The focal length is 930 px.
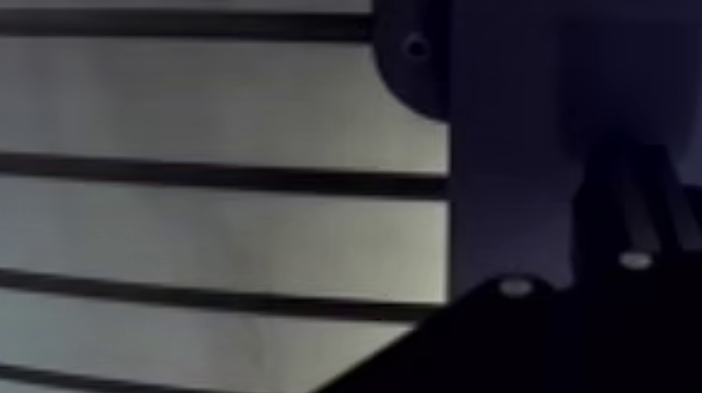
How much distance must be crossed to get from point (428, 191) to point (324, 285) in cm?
4.9

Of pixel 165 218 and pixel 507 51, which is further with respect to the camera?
pixel 165 218

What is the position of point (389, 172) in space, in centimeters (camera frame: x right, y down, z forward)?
(1.1, -0.7, 27.1)

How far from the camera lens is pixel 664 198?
0.504ft

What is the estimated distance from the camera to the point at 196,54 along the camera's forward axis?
0.258 metres

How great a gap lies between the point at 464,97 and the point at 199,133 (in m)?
0.118

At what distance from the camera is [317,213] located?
0.283 metres

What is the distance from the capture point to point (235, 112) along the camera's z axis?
0.875 ft

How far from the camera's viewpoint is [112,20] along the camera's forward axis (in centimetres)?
26.1

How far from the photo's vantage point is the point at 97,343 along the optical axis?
0.332m

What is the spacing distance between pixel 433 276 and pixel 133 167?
0.100 m

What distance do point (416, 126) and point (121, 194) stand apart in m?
0.098

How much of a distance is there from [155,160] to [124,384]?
0.359 ft

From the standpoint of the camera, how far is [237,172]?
286 mm

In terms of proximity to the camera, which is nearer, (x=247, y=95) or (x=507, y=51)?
(x=507, y=51)

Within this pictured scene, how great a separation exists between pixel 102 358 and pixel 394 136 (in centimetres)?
15.0

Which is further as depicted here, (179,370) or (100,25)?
(179,370)

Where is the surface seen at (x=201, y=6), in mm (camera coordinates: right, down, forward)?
(-41, -51, 248)

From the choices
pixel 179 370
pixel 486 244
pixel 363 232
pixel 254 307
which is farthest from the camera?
pixel 179 370

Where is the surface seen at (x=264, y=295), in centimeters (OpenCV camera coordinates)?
(-3.0, 3.4, 31.4)

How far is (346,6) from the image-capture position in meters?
0.242

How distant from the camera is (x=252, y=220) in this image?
288 millimetres

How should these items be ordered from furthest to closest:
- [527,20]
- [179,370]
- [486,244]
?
1. [179,370]
2. [486,244]
3. [527,20]
